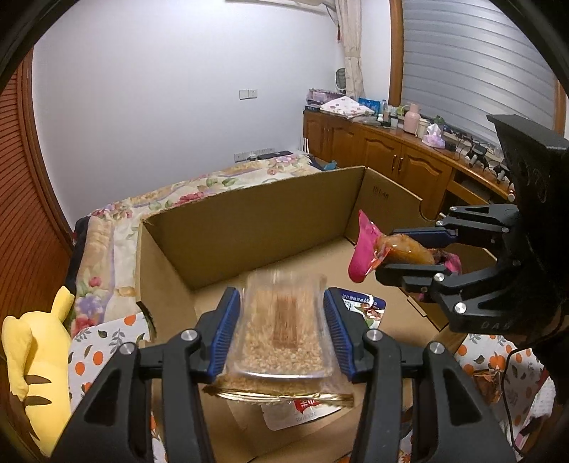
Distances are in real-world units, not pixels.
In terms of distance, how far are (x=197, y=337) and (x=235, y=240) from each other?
0.197m

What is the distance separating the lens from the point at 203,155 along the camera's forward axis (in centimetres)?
177.8

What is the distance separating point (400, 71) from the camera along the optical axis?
1.261m

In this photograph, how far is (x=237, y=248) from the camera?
27.3 centimetres

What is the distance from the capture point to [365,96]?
1659 mm

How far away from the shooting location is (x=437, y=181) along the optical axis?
3.486 ft

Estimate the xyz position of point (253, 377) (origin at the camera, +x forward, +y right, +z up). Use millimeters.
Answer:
(79, -13, -60)

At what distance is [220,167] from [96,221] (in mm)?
1377

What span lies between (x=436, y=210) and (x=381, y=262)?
53.50 inches

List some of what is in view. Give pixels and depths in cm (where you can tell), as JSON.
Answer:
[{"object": "open box", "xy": [256, 228], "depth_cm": 27.0}, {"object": "clear sesame bar pack", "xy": [284, 327]}]

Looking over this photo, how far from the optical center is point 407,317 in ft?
0.780

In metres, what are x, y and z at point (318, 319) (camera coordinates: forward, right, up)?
(0.104, 0.018, -0.042)

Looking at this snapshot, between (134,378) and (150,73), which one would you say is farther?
(150,73)

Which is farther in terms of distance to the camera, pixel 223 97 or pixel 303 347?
pixel 223 97

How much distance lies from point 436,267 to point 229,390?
0.138 m

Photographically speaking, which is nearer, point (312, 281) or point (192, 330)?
point (192, 330)

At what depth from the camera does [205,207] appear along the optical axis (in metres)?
0.223

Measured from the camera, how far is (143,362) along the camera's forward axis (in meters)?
0.060
